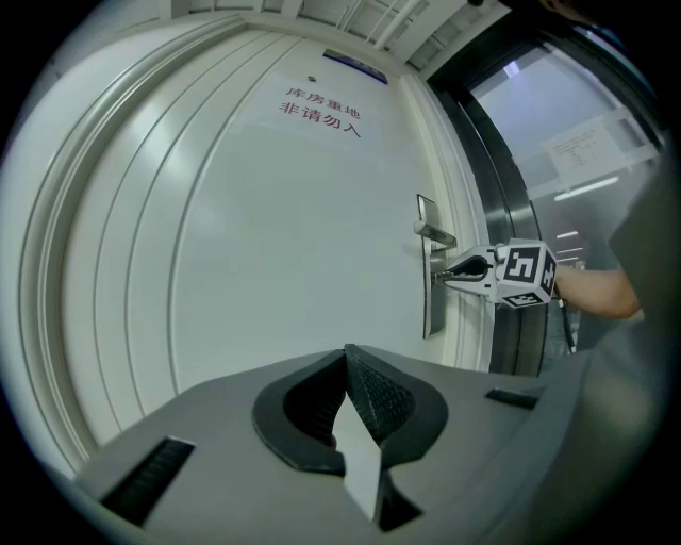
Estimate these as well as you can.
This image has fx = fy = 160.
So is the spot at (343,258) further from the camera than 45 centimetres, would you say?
nope
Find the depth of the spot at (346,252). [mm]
249 millimetres
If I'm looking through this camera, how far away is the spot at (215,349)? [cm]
15.5 centimetres
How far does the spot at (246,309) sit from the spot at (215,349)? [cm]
6.6 centimetres
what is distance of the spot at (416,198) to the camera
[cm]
34.7 centimetres
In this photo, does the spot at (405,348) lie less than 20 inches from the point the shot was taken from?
yep
